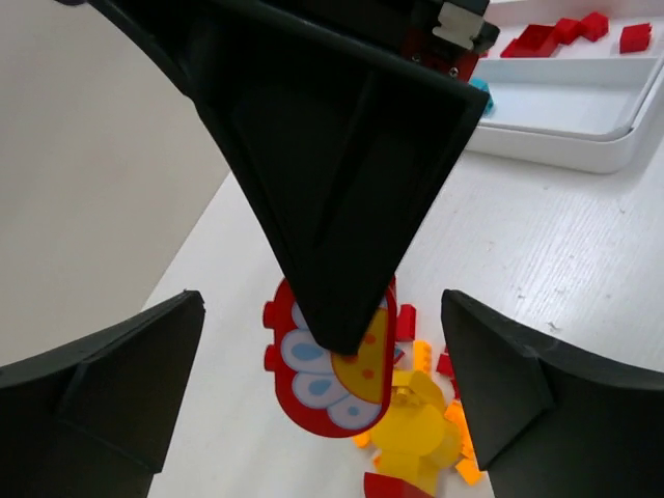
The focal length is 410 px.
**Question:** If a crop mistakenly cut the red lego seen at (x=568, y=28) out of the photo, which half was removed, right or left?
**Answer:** Right.

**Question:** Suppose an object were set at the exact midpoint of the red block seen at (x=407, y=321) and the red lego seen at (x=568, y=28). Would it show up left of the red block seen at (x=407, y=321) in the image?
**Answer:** No.

